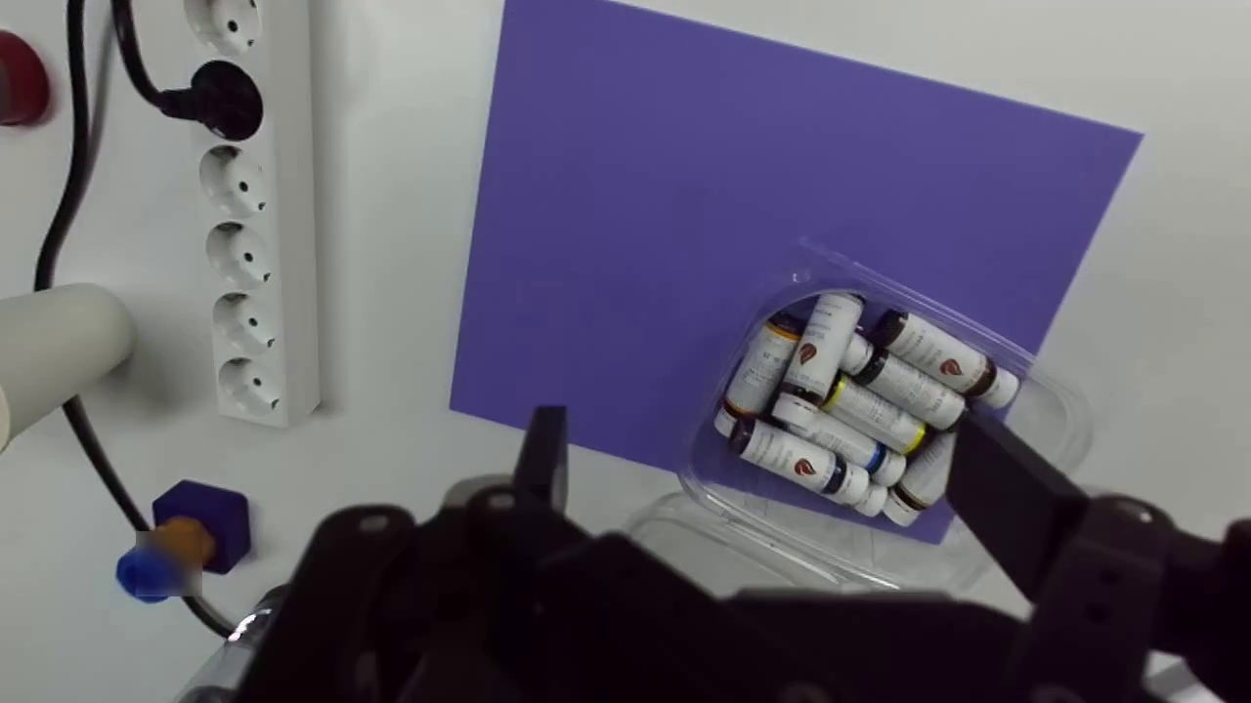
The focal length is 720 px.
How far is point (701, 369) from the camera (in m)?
0.43
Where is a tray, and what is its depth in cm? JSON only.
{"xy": [1045, 415], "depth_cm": 41.3}
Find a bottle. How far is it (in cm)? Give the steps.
Pixel: (824, 346)
Opposite edges: (804, 388), (846, 293)
Size in the image = √((846 − 804)² + (388 − 293)²) = 104 px
True size ≈ 5.4 cm
Depth = focal length × true size / size in the image = 720 × 5.4 / 104 = 37.4 cm
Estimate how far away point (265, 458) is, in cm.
50.3
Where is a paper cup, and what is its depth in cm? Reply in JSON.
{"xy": [59, 336], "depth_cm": 41.2}
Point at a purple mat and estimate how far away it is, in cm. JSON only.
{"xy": [625, 225], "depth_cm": 40.4}
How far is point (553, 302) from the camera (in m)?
0.43
